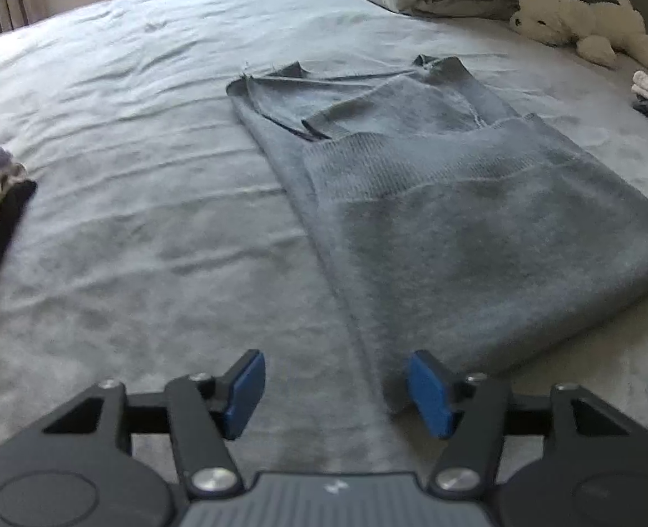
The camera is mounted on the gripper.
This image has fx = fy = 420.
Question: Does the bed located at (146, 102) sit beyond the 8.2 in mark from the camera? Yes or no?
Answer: yes

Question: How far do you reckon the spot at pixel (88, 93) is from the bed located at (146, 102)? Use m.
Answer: I'd say 0.12 m.

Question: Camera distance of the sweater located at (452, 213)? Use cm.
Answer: Somewhere near 23 cm.

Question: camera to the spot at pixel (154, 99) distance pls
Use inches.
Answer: Around 16 in.

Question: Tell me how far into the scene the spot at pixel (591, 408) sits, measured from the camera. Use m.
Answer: Depth: 0.08 m.

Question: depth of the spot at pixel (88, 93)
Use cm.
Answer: It's 45 cm away.

